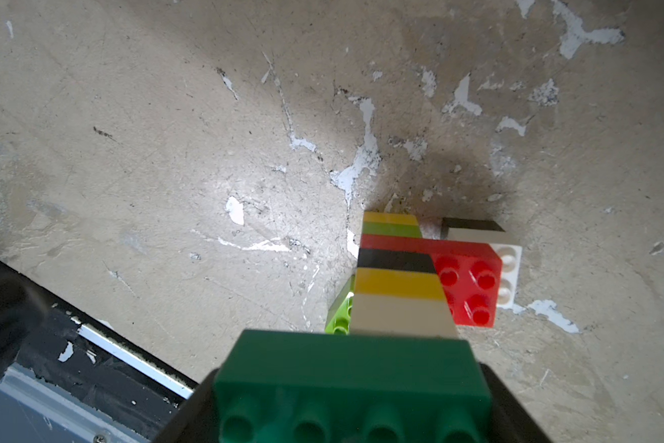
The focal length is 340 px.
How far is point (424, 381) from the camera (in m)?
0.078
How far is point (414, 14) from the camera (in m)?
0.182
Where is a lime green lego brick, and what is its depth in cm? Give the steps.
Pixel: (372, 227)
Endpoints: (362, 227), (420, 231)
Span in the image = √((420 − 362)² + (231 − 227)²) = 58 px
True span ≈ 3.1 cm
Distance from the camera = focal length × true span / span in the image = 340 × 3.1 / 58 = 18.2 cm
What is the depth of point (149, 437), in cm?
26.4
